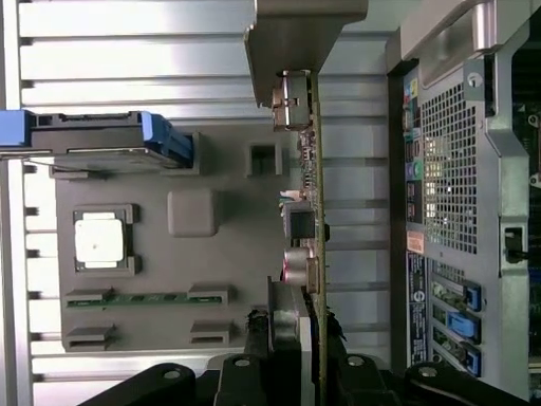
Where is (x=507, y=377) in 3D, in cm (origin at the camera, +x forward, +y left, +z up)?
(23.0, -13.3, -9.8)

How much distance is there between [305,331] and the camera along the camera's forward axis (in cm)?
11.6

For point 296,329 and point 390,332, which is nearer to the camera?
point 296,329

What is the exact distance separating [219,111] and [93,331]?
0.231 metres

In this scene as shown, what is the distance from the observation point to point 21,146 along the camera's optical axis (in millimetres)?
234

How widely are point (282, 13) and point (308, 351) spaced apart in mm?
86

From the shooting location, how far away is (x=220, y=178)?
388 millimetres

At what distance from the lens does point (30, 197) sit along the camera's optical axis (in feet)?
1.292

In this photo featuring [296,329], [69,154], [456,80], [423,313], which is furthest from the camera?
[423,313]

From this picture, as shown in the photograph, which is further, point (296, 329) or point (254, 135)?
point (254, 135)

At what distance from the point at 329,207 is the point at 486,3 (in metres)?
0.211

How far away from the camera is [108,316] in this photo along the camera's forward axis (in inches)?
15.23

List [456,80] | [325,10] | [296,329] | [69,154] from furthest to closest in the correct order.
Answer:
[456,80], [69,154], [296,329], [325,10]

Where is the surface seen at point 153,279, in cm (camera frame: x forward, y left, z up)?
(38.9, 10.9, -7.2)

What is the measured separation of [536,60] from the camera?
1.226 ft

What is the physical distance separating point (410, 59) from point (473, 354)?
22.6 cm

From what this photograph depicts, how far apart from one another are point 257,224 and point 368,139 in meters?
0.132

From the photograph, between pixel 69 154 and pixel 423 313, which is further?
pixel 423 313

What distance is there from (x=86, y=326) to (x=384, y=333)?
28.1cm

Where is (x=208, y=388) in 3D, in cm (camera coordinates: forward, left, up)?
(10.3, 1.5, -4.6)

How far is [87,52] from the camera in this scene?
392 mm

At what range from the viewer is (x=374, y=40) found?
0.390 meters

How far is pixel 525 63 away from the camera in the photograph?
0.373 metres
